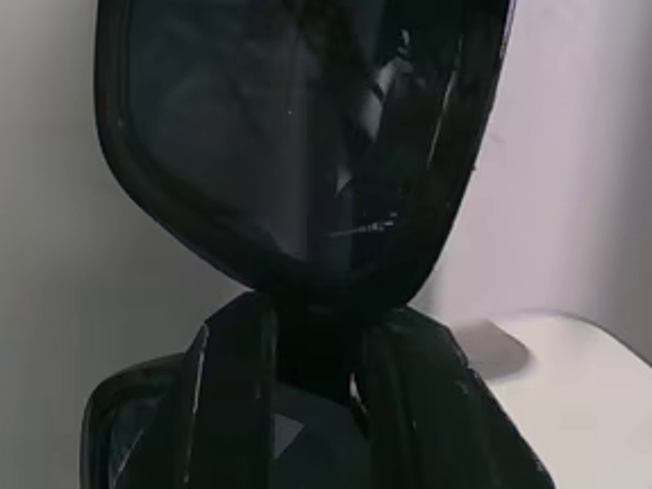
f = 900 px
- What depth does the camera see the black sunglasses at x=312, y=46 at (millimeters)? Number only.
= 115
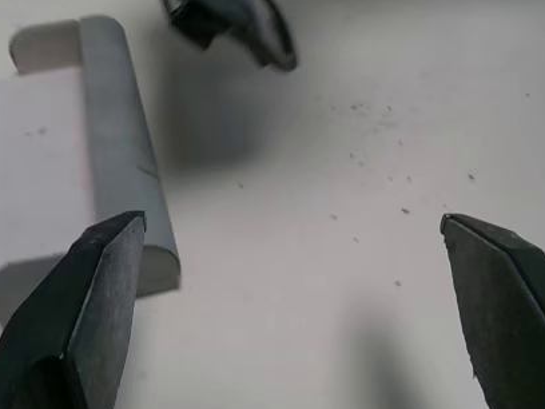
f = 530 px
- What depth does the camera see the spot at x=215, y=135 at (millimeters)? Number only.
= 228
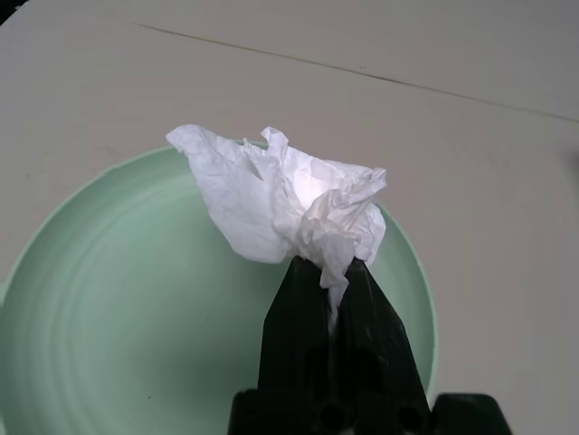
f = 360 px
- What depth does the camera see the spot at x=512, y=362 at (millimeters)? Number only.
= 199
